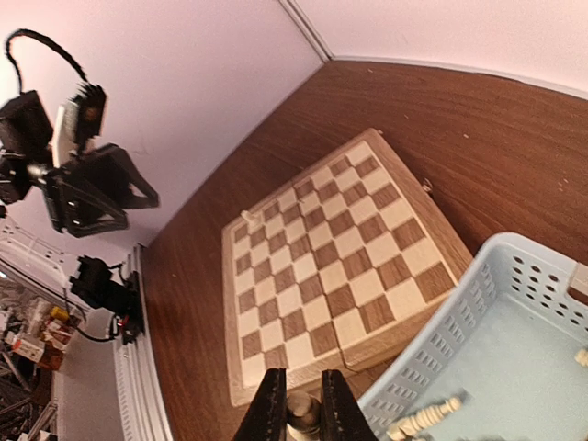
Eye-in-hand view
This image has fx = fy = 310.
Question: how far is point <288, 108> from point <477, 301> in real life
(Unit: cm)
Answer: 60.3 cm

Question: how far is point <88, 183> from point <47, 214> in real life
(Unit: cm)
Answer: 59.3 cm

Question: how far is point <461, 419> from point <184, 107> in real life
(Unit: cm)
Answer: 76.0 cm

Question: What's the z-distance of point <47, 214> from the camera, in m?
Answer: 0.622 m

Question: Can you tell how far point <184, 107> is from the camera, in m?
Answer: 0.677 m

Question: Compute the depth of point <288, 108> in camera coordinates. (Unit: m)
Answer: 0.692 m

